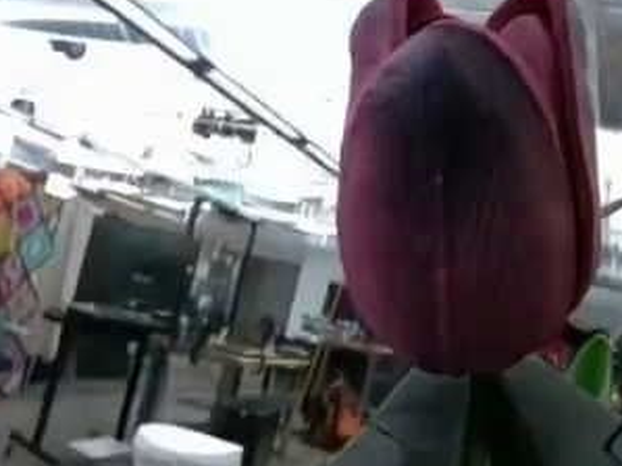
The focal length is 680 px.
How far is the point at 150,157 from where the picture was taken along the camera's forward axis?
5.50 m

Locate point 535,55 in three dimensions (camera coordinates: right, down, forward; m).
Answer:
(0.026, -0.020, 0.075)

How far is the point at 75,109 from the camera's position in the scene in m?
5.47

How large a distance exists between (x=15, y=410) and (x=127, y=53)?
2.71 m

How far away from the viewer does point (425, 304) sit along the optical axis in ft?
0.25

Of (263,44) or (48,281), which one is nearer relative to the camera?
(263,44)

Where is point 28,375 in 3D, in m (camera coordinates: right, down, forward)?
(-1.999, 1.029, 5.165)

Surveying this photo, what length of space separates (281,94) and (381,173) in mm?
5170

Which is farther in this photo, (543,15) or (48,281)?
(48,281)

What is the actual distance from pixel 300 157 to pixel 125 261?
1.80 meters

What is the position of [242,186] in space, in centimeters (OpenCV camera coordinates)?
(-51.4, -36.6, 547.4)

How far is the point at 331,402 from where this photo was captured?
543.1 centimetres

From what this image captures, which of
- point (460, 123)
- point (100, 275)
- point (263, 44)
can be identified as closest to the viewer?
point (460, 123)

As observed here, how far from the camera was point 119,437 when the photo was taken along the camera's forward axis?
4.41 m

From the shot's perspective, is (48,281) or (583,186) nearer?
(583,186)

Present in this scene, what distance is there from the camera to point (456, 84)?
68 mm

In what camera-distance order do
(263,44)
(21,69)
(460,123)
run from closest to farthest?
(460,123) → (263,44) → (21,69)

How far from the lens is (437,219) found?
2.85 inches

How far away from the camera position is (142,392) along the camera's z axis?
14.890 ft

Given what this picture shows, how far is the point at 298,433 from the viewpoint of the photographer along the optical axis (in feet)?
17.57

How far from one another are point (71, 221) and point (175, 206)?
32.71 inches

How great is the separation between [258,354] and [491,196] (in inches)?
194.52

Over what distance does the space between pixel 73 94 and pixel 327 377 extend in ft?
9.59
